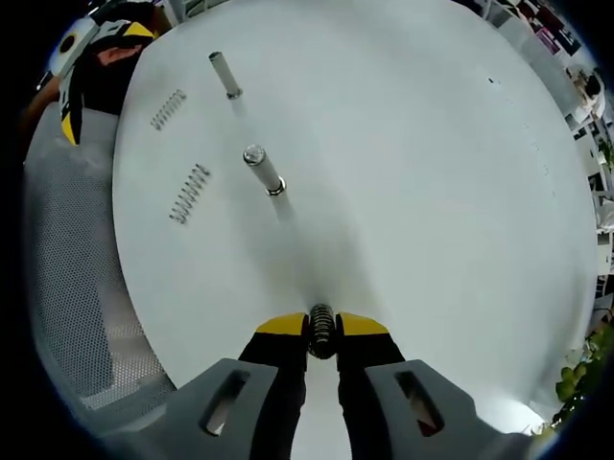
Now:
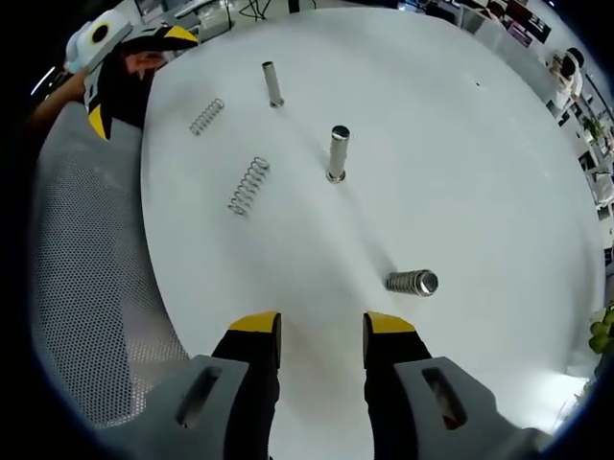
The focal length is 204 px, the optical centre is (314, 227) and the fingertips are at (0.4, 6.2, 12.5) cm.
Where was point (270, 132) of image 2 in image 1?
[221, 129]
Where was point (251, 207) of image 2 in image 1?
[190, 214]
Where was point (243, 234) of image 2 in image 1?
[181, 242]
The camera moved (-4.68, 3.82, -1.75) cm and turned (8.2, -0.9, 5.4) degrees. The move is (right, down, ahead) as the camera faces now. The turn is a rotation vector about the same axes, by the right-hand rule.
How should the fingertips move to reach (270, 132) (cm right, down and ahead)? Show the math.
Match in image 1: (221, 129)
Lens distortion: too large to triangulate
Depth: about 18.8 cm
Right of the camera: about -4.6 cm
Down from the camera: about -9.7 cm
Offset = (right, down, depth) - fingertips = (-4.6, -9.7, 18.8) - (0.4, 6.2, 12.5) = (-5.0, -15.9, 6.3) cm
Between the fingers? no
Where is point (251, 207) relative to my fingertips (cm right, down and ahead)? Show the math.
Match in image 1: (190, 214)
Lens distortion: too large to triangulate
Depth: about 16.7 cm
Right of the camera: about -5.4 cm
Down from the camera: about -1.8 cm
Offset = (right, down, depth) - fingertips = (-5.4, -1.8, 16.7) - (0.4, 6.2, 12.5) = (-5.8, -8.0, 4.2) cm
Between the fingers? no
